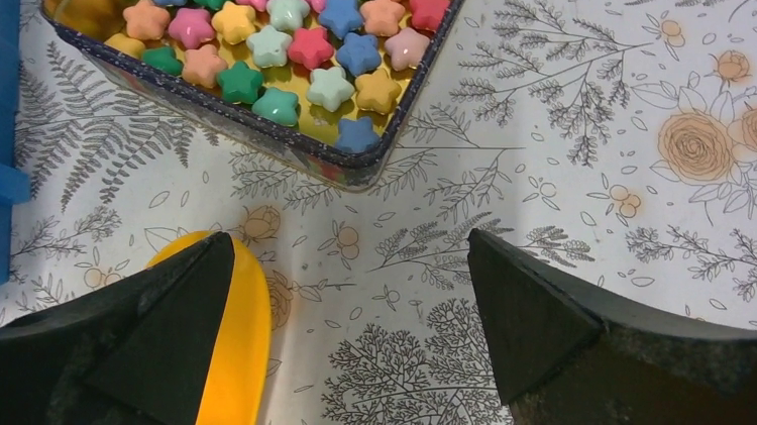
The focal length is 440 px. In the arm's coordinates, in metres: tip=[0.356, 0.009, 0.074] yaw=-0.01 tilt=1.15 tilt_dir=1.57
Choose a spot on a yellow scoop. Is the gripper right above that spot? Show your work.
Yellow scoop: at (236, 335)
Spot straight below the gripper: (352, 263)
Error right in the image ≈ -0.045 m
Error up in the image ≈ -0.032 m
Image right, in the arm's axes = (cos(yaw), sin(yaw)) = (cos(-0.01), sin(-0.01)) = (1.000, -0.010)
Image up, in the arm's axes = (-sin(yaw), cos(yaw)) = (0.010, 1.000)
Move = error right × image right + error up × image up = -0.045 × (1.000, -0.010) + (-0.032) × (0.010, 1.000) = (-0.045, -0.032) m
New position = tip + move = (0.356, 0.009) + (-0.045, -0.032) = (0.311, -0.023) m
Length of the move = √((-0.045)² + (-0.032)²) = 0.055 m
Lined up (within 0.02 m)? 0.055 ≥ 0.02, so no
